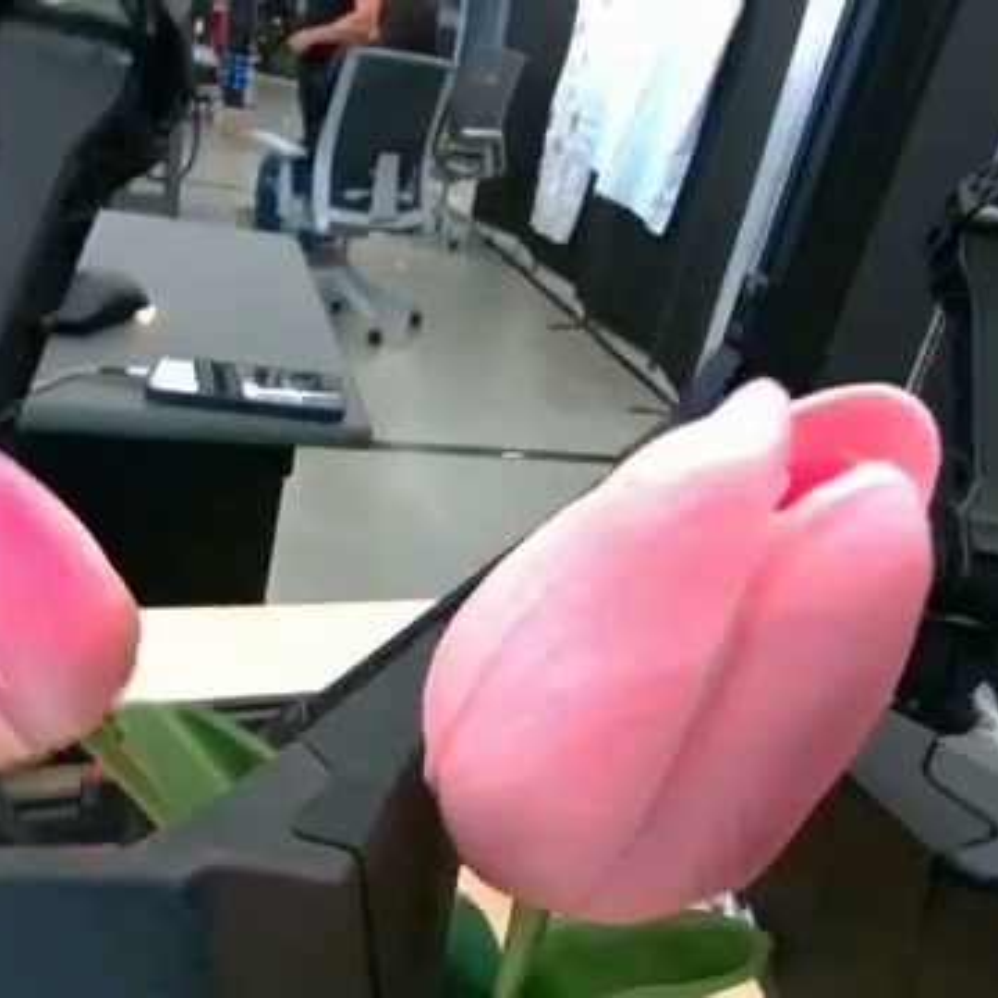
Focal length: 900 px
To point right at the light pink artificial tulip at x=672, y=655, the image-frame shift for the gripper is up.
